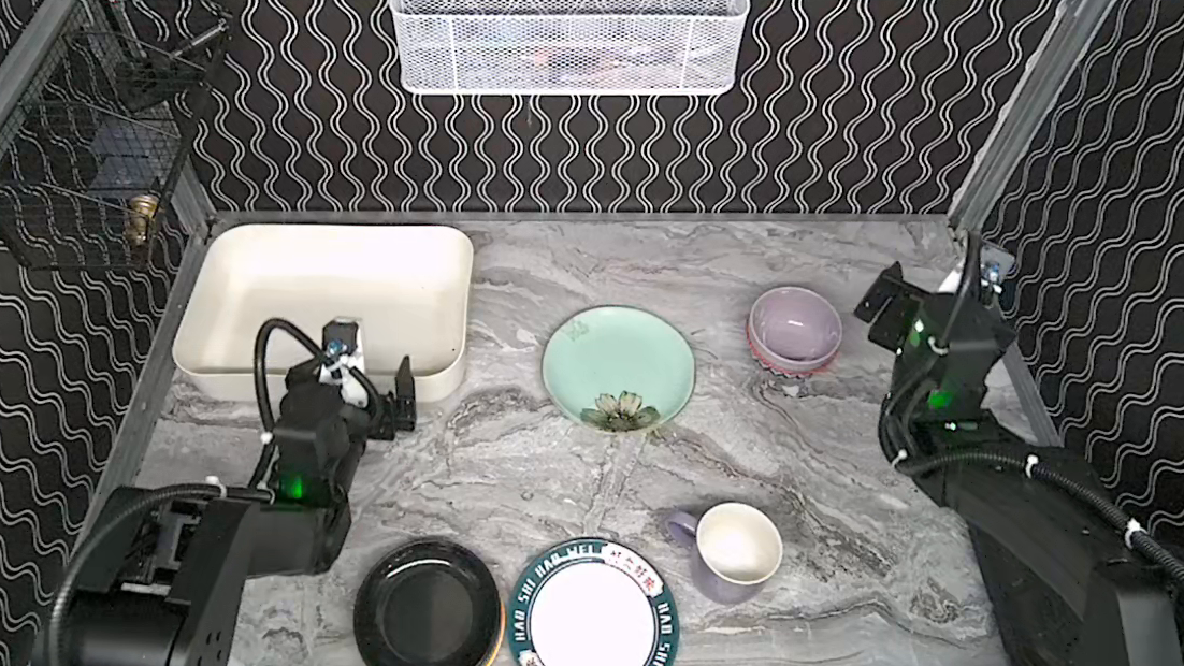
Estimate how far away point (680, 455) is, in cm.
98.0
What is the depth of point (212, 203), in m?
1.250
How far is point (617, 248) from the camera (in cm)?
120.1
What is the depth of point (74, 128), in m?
0.954
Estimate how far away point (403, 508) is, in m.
0.937
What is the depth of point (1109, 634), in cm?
45.3
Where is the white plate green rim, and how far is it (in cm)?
(595, 623), 85.4 cm
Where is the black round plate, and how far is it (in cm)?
(413, 609), 84.4 cm
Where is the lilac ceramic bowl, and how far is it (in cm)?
(791, 330), 104.7 cm
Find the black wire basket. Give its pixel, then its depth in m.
(77, 170), 0.949 m
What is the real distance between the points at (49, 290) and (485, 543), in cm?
56.7
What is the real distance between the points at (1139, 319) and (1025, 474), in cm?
46.7
